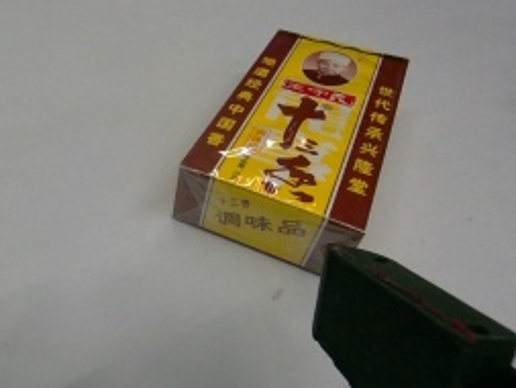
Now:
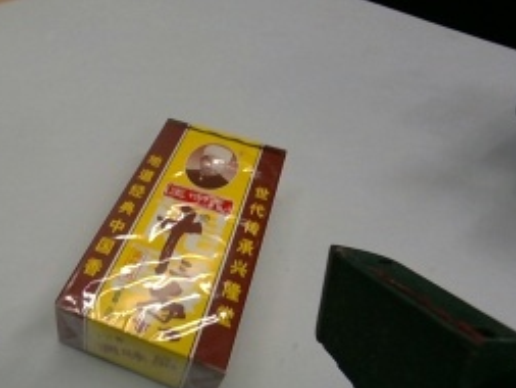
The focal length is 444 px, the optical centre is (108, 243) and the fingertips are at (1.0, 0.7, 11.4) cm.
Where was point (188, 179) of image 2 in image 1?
[306, 76]
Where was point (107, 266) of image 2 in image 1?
[229, 140]
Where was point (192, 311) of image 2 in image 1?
[323, 179]
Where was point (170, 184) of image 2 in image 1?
[287, 80]
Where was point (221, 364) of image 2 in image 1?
[359, 225]
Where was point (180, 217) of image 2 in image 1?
[301, 105]
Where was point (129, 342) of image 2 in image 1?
[257, 204]
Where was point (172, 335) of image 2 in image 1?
[304, 198]
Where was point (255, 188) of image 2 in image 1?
[379, 87]
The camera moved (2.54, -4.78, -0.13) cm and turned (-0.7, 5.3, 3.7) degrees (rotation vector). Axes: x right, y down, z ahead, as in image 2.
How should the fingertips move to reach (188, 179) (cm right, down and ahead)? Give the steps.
Match in image 1: (306, 76)
Lens distortion: small
Corrected for the turn = (306, 76) rotated by (0.7, -5.3, -3.7) degrees = (249, 65)
Parallax in y = 65 - 179 = -114 px
Pixels from centre = 65 - 243 = -178 px
Depth = (focal length * move down - pixels from centre * move ahead) / parallax = (444 * (-4.78) - (-178) * (-0.13)) / (-114) = (-2122.32 - 23.14) / (-114) = -2145.46 / (-114) = 18.8 cm
Right of the camera = (x - centre x) * depth / focal length = (188 - 108) * 18.8 / 444 = 3.4 cm
Down from the camera = (y - centre y) * depth / focal length = (179 - 243) * 18.8 / 444 = -2.7 cm
Offset = (right, down, depth) - fingertips = (3.4, -2.7, 18.8) - (1.0, 0.7, 11.4) = (2.4, -3.4, 7.4) cm
Is that point where the fingertips would close? no
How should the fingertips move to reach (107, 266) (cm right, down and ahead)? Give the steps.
Match in image 1: (229, 140)
Lens distortion: small
Corrected for the turn = (229, 140) rotated by (0.7, -5.3, -3.7) degrees = (179, 130)
Parallax in y = 130 - 266 = -136 px
Pixels from centre = 130 - 243 = -113 px
Depth = (focal length * move down - pixels from centre * move ahead) / parallax = (444 * (-4.78) - (-113) * (-0.13)) / (-136) = (-2122.32 - 14.69) / (-136) = -2137.01 / (-136) = 15.7 cm
Right of the camera = (x - centre x) * depth / focal length = (107 - 108) * 15.7 / 444 = 0.0 cm
Down from the camera = (y - centre y) * depth / focal length = (266 - 243) * 15.7 / 444 = 0.8 cm
Offset = (right, down, depth) - fingertips = (0.0, 0.8, 15.7) - (1.0, 0.7, 11.4) = (-1.0, 0.1, 4.3) cm
Is that point where the fingertips would close? no
